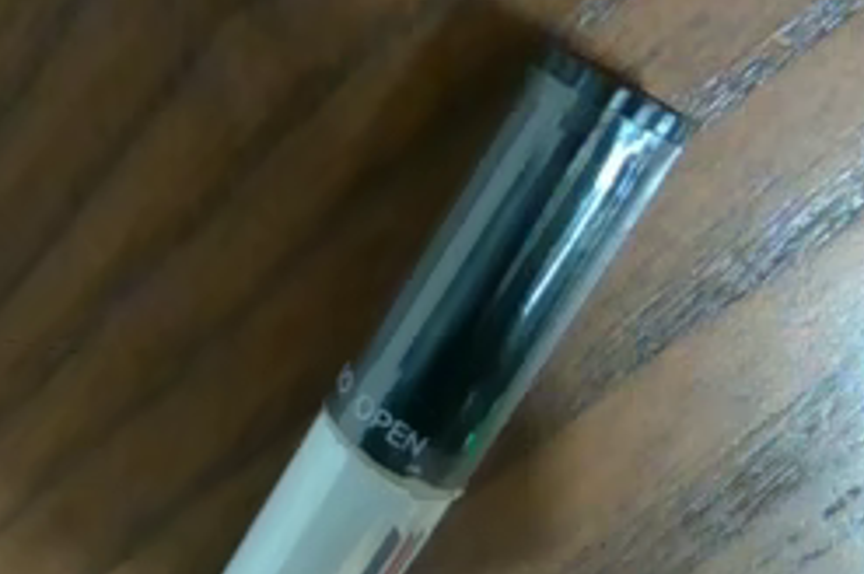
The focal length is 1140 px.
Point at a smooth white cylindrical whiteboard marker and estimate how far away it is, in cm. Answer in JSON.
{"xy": [585, 148], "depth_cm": 9.3}
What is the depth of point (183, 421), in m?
0.121
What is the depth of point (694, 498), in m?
0.113
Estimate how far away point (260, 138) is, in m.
0.111
